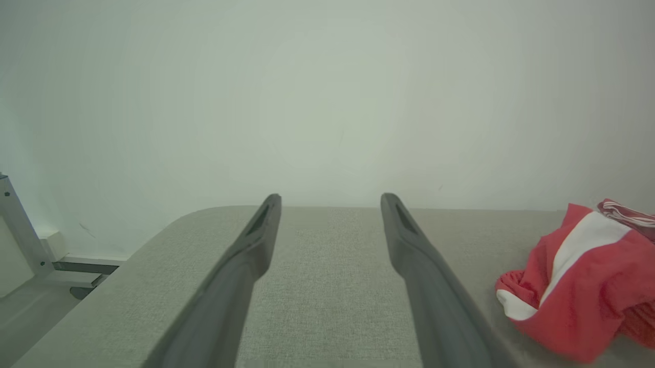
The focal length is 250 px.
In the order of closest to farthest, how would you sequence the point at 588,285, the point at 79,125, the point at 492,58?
the point at 588,285, the point at 492,58, the point at 79,125

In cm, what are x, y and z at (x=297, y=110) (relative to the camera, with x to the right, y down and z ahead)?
(-7.2, -20.8, 61.3)

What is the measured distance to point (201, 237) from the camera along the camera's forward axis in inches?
16.31

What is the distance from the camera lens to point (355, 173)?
0.664 metres

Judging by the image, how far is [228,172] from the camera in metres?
0.674

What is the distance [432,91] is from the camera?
585 millimetres

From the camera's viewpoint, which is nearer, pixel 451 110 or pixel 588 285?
pixel 588 285

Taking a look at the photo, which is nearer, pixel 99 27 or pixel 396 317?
pixel 396 317

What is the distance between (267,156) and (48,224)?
772mm

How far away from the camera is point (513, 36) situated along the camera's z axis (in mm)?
537

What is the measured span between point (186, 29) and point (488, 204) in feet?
2.901

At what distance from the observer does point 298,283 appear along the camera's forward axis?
0.306m

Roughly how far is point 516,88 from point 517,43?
9.8cm

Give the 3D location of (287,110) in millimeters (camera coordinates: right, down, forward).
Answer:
(-95, -209, 613)

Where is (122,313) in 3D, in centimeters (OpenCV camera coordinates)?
(-23.4, 13.7, 27.6)

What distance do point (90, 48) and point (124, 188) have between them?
367 millimetres

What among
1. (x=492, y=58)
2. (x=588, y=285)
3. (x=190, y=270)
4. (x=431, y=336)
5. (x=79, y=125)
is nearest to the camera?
(x=431, y=336)

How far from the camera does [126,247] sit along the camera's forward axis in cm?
77.3

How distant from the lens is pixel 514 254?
356 millimetres

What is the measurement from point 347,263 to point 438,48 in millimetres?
528

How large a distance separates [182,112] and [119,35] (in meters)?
0.224

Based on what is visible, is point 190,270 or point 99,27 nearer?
point 190,270

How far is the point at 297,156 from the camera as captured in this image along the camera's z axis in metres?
0.652
